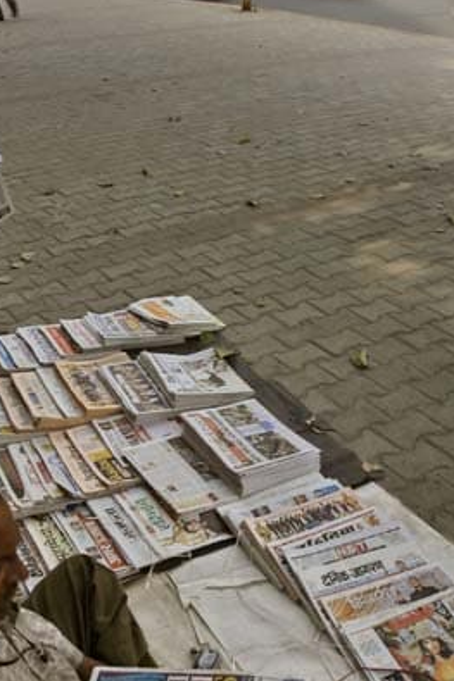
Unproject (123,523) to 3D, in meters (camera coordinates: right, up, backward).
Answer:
(-0.37, -0.65, -2.71)

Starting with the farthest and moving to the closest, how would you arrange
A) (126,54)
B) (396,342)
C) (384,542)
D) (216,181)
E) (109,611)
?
(126,54), (216,181), (396,342), (384,542), (109,611)

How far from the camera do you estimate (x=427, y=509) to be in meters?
2.81

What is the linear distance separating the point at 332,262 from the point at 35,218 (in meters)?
2.23

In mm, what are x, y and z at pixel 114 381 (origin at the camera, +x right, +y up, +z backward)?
(-487, -184, -3377)

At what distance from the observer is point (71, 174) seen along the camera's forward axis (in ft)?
21.8

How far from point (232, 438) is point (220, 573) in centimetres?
62

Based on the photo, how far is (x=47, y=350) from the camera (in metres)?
3.67

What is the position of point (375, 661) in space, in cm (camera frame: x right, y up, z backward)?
(43, -93, -216)

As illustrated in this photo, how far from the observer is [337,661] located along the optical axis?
7.22 ft

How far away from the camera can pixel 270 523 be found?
262cm

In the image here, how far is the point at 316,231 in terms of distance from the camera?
533 centimetres

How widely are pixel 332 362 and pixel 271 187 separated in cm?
279

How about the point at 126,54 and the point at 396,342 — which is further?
the point at 126,54

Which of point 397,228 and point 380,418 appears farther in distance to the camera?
point 397,228

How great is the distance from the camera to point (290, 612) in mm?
2366

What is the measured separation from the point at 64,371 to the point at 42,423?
1.27 feet

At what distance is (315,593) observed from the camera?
7.76 feet

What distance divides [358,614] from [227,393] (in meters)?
1.25

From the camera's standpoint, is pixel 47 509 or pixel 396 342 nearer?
pixel 47 509

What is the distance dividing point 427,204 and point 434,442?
117 inches

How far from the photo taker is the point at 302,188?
6163 millimetres

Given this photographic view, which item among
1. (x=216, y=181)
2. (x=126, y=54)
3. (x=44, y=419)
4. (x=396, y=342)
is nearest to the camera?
(x=44, y=419)
